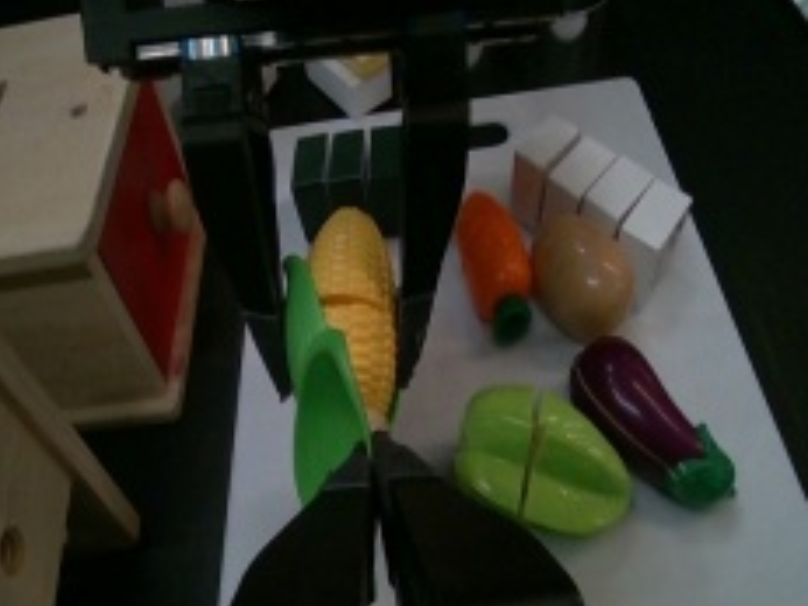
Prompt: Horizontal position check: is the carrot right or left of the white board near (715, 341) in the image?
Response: left

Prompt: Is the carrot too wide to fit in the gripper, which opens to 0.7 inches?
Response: yes

